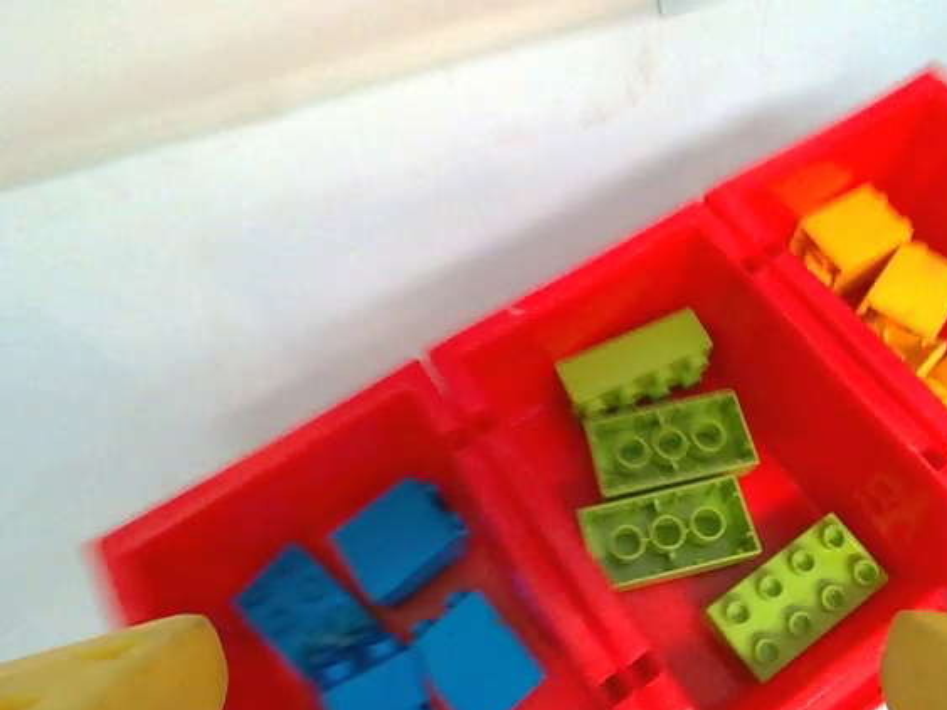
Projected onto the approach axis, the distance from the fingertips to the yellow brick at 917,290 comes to 20.3 cm.
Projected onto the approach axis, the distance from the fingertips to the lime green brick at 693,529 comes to 13.6 cm.
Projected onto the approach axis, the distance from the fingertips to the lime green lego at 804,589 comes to 12.2 cm.
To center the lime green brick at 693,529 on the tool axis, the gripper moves 5.6 cm to the right and 7.9 cm down.
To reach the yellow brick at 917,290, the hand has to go right.
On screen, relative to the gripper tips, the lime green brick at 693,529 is higher.
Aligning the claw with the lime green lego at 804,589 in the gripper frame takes 9.6 cm to the right and 9.6 cm down.
